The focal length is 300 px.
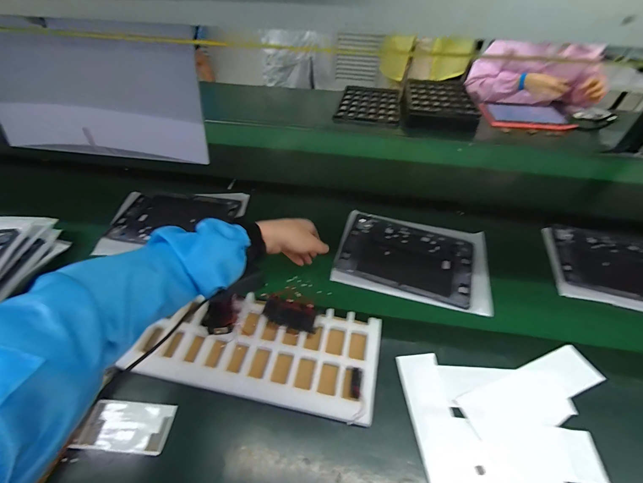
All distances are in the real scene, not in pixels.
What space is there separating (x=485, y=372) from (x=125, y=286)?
1.617ft

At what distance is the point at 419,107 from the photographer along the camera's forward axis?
980 mm

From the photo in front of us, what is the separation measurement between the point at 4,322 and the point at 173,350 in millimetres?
252

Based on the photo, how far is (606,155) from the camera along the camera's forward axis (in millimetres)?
884

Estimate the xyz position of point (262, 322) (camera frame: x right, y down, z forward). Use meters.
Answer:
(-0.095, 0.129, 0.476)

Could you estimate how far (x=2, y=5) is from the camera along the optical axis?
240 millimetres

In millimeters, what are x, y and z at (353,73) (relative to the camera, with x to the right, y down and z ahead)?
(259, -1361, 2418)

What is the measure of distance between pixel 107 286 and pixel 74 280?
0.025 metres

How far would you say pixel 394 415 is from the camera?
0.411 meters

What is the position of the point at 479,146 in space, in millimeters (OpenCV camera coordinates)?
(547, -327, 1034)

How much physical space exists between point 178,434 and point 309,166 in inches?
28.38

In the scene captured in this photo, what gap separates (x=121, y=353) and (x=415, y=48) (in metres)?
1.955

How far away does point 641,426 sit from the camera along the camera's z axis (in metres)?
0.404

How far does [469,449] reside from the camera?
0.391 metres

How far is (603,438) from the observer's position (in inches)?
15.35

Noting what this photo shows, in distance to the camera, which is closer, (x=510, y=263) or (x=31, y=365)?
(x=31, y=365)

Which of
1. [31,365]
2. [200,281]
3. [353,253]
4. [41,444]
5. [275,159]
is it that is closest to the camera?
[31,365]

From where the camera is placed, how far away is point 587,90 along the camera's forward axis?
1000 mm

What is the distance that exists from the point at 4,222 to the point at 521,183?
1.373 metres

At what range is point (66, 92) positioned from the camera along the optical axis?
0.749 metres

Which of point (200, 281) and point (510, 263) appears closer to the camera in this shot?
point (200, 281)

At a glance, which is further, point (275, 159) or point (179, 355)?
point (275, 159)

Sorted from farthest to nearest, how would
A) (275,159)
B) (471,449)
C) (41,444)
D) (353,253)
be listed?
(275,159) → (353,253) → (471,449) → (41,444)
